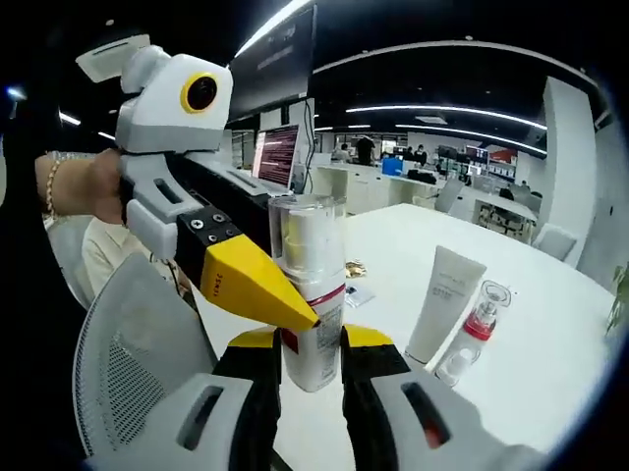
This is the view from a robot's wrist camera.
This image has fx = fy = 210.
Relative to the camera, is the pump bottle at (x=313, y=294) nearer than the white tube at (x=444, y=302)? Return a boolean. true
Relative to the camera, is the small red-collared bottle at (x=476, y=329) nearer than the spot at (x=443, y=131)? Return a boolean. true
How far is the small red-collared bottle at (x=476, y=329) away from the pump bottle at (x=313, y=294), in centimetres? around 19.4 centimetres
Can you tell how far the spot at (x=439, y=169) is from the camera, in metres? around 4.528 metres
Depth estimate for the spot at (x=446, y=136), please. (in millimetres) around 4435 millimetres
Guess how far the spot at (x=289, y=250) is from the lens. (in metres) around 0.080 metres
